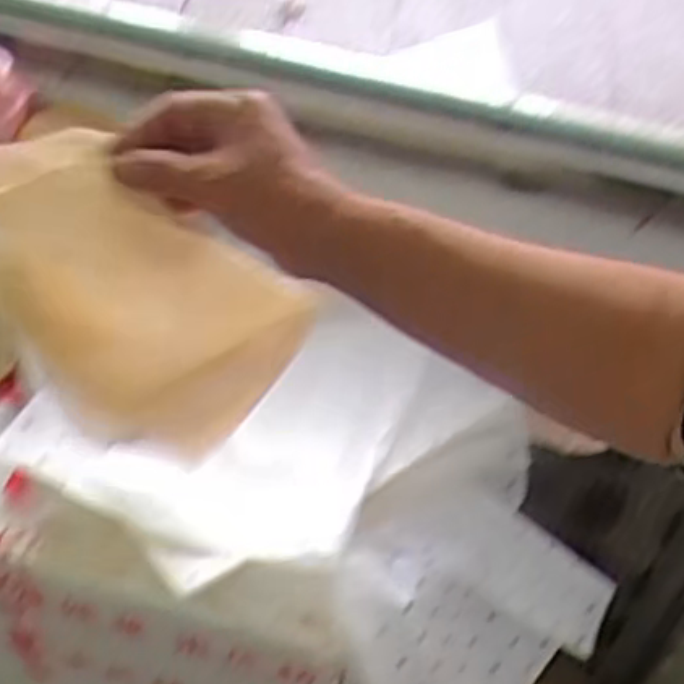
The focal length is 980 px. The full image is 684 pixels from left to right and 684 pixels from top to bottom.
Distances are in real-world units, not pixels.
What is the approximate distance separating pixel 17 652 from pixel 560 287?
0.730 m

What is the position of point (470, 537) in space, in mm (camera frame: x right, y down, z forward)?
(125, 189, 950)

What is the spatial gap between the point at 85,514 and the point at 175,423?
0.507 ft

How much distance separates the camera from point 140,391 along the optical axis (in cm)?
69.5

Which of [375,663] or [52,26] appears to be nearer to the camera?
[375,663]

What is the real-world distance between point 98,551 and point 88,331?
0.883 ft

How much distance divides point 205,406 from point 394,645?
0.888ft

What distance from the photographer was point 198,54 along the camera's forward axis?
1.056 meters

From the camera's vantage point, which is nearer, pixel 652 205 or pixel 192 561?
pixel 192 561

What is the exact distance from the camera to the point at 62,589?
85.2 cm

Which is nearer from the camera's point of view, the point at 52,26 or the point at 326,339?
the point at 326,339

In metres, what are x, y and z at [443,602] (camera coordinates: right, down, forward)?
(0.093, 0.238, 0.892)

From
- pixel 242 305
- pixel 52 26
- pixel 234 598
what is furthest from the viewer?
pixel 52 26

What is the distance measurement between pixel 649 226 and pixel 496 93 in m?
1.538

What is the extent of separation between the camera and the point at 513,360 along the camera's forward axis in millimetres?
492

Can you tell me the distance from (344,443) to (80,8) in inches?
21.82

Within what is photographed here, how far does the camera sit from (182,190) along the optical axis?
0.523 meters

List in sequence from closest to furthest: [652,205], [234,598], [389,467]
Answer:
[234,598] → [389,467] → [652,205]

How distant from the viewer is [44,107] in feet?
3.579

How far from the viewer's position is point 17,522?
0.861 meters

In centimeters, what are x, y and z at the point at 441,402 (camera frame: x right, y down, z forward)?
(9.5, 5.8, 94.5)

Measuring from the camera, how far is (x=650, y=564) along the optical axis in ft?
3.863

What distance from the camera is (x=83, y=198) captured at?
57.6cm
